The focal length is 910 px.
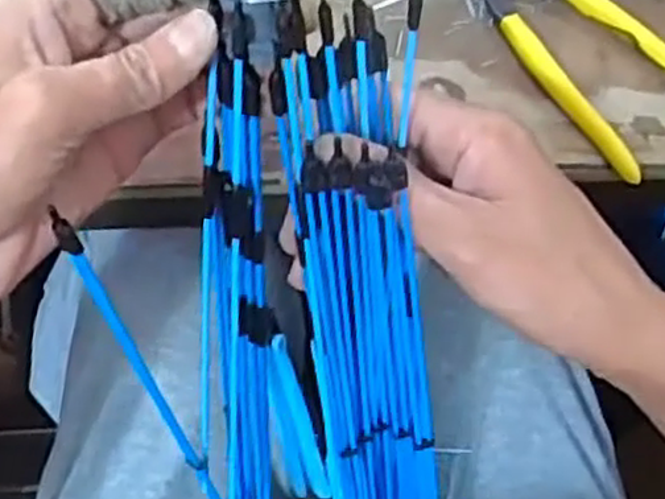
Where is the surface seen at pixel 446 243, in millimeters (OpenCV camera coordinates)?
(37, -3, 295)

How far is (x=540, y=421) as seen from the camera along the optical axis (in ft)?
1.535

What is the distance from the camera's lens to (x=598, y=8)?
0.465m

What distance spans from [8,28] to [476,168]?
153 mm

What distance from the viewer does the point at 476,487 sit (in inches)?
18.31

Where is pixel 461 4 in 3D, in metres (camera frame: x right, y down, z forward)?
(0.069, -0.132, 0.479)

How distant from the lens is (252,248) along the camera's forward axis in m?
0.325

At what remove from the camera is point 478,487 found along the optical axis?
465 millimetres

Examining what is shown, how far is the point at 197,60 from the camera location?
0.278 m

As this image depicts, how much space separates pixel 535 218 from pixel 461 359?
0.191 meters

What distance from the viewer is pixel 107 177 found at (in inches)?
11.97

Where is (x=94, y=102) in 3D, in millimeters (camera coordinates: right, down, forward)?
(-70, -44, 265)

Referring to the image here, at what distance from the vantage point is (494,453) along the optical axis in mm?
463

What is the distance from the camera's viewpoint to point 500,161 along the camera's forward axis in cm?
29.6
